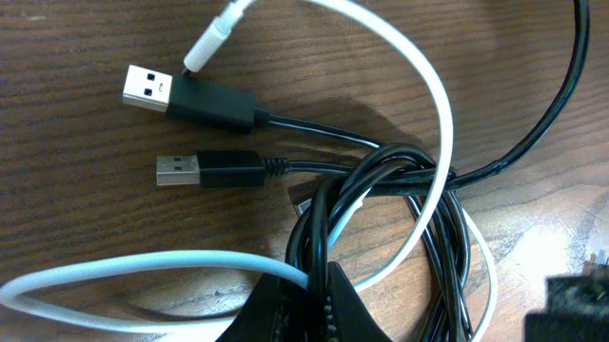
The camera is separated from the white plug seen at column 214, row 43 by 0.102 m.
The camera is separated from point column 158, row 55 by 0.102 m.
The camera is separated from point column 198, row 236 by 0.108 m.
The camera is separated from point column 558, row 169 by 0.176 m.
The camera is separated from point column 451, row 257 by 0.133 m.
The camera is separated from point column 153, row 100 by 0.095 m.
